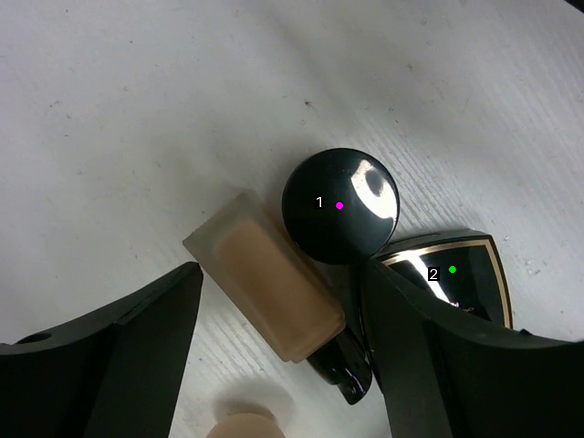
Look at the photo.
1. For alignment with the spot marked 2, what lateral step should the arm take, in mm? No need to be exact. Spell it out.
seventy-two millimetres to the right
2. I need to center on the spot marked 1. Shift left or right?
right
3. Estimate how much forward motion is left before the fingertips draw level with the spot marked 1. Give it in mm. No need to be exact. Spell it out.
ten millimetres
